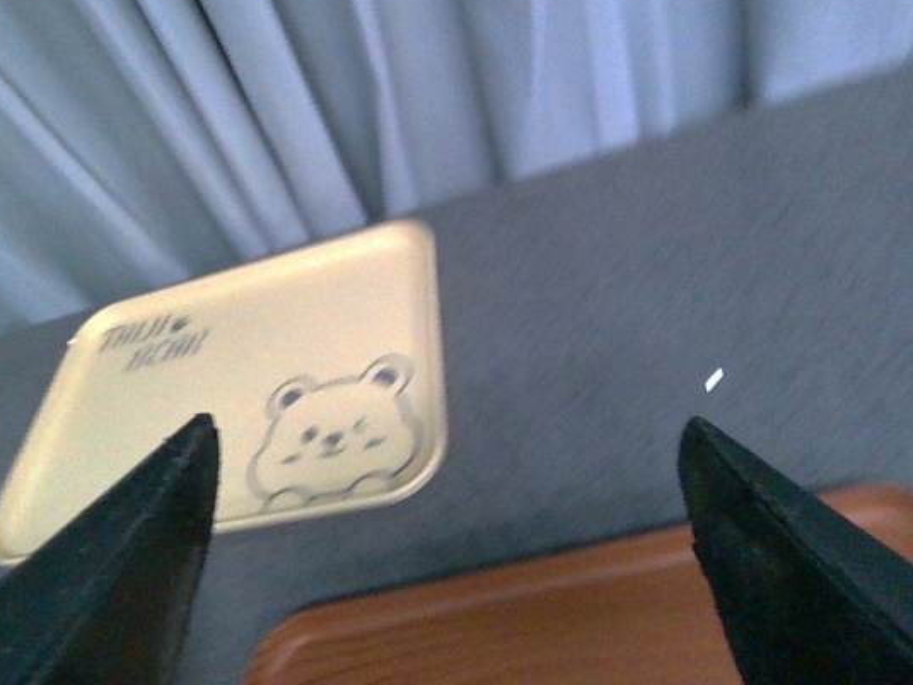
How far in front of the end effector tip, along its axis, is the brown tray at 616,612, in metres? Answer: Approx. 0.100 m.
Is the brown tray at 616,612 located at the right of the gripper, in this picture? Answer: Yes.
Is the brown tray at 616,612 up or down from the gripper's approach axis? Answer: Down.
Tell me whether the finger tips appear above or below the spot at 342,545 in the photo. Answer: Above.
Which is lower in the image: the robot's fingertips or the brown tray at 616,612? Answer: The brown tray at 616,612.
